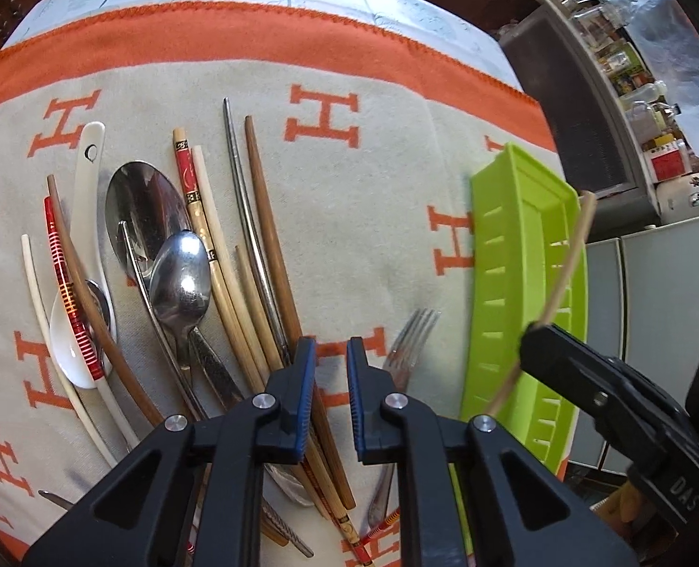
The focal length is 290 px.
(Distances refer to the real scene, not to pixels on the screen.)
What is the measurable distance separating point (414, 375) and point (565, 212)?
0.712 feet

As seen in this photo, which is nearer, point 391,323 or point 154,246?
point 154,246

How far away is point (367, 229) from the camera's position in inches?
6.75

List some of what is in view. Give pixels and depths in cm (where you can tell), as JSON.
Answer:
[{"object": "grey appliance", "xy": [660, 291]}, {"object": "fork", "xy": [410, 342], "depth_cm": 17.4}, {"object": "white ceramic spoon", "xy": [87, 168]}]

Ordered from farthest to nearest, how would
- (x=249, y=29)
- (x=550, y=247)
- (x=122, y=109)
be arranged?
(x=550, y=247) > (x=249, y=29) > (x=122, y=109)

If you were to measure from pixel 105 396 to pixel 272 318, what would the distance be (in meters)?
0.099

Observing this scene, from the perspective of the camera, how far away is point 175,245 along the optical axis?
4.76 inches

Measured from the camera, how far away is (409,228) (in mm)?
183

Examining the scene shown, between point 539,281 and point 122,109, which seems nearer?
point 122,109

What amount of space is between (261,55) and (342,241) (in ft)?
0.484

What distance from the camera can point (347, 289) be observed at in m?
0.164

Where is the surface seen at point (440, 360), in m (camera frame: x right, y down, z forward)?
(0.062, 0.053, 0.186)

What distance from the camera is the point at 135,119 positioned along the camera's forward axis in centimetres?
11.9

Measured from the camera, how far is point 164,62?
0.406ft

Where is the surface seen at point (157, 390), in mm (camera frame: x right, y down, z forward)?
(-98, 58, 119)

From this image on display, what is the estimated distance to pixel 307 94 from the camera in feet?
0.531

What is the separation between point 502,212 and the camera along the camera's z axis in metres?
0.178

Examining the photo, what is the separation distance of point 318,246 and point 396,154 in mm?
88
